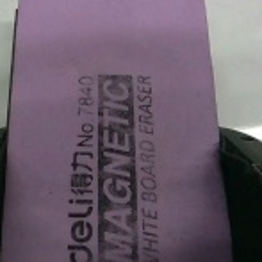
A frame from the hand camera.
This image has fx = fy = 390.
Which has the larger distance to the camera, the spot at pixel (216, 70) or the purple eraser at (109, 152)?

The spot at pixel (216, 70)

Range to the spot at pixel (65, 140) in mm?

About 83 mm

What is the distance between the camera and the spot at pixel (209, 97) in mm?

About 93 mm

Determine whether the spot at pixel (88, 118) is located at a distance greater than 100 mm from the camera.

Nope

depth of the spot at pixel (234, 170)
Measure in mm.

About 83 mm

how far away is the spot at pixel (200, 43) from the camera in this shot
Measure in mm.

About 97 mm

